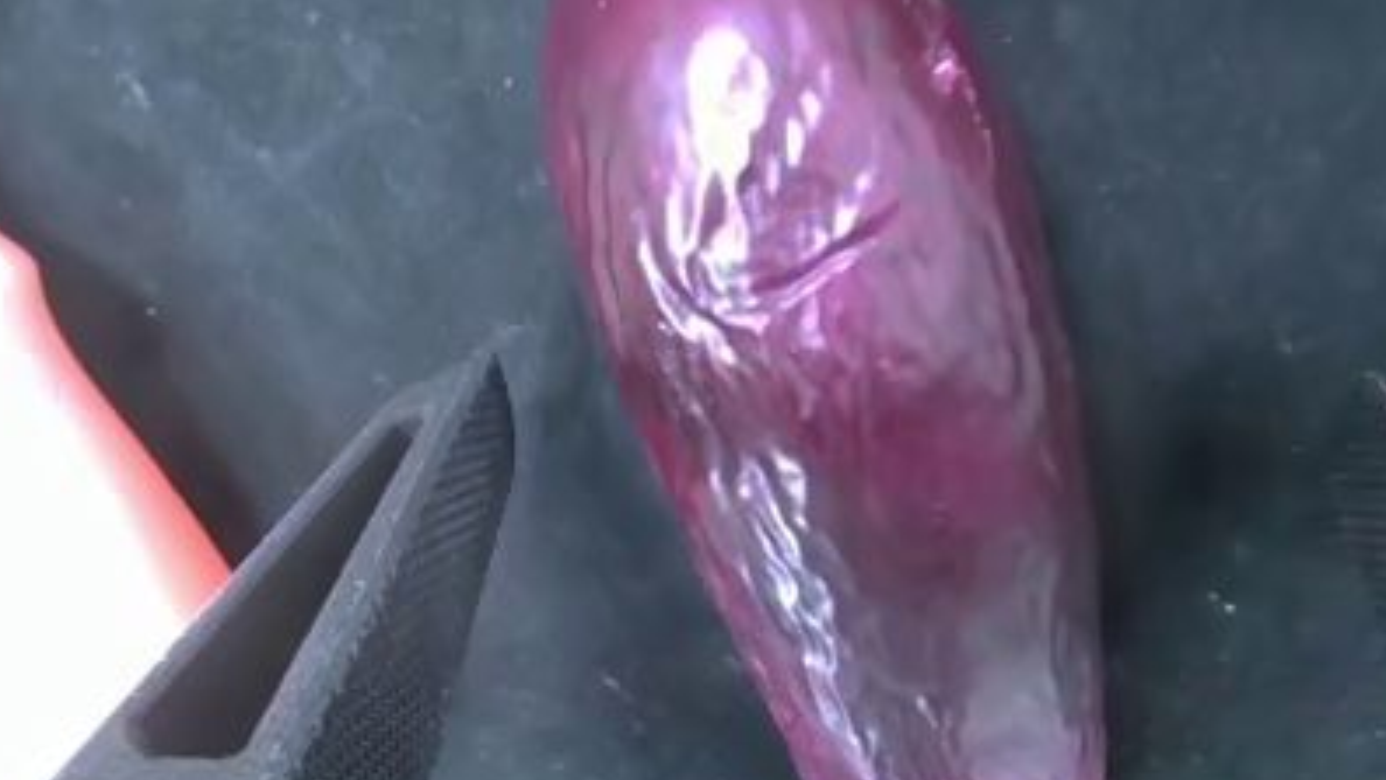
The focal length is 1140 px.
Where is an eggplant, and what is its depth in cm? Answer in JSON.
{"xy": [778, 134], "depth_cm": 9.0}
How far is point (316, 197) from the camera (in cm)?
12.7
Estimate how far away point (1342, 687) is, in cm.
15.4
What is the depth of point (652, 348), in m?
0.102
